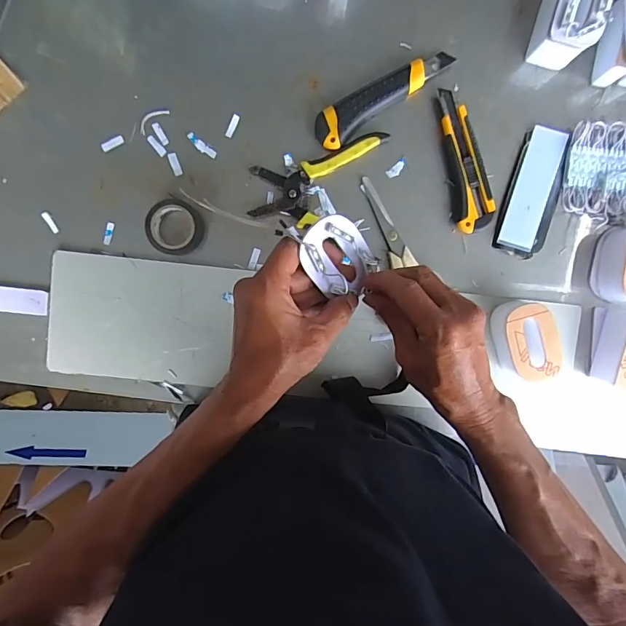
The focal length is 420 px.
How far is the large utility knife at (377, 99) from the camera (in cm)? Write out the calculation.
Opposite edges: (318, 142), (442, 52)
True size across the line of sight: about 16.9 cm
Apparent size = sqrt((442 - 318)^2 + (142 - 52)^2) = 153 px
Distance = focal length * true size / apparent size = 420 * 16.9 / 153 = 46.4 cm
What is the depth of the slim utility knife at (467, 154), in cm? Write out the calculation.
Opposite edges: (449, 89), (470, 234)
True size across the line of sight: about 16.3 cm
Apparent size = sqrt((470 - 449)^2 + (234 - 89)^2) = 147 px
Distance = focal length * true size / apparent size = 420 * 16.3 / 147 = 46.6 cm
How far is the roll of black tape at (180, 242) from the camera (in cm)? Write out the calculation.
Opposite edges: (144, 226), (205, 226)
True size across the line of sight: about 6.8 cm
Apparent size = 205 - 144 = 61 px
Distance = focal length * true size / apparent size = 420 * 6.8 / 61 = 46.8 cm
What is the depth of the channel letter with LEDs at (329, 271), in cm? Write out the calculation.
Opposite edges: (311, 226), (361, 293)
True size across the line of sight: about 6.7 cm
Apparent size = sqrt((361 - 311)^2 + (293 - 226)^2) = 84 px
Distance = focal length * true size / apparent size = 420 * 6.7 / 84 = 33.5 cm
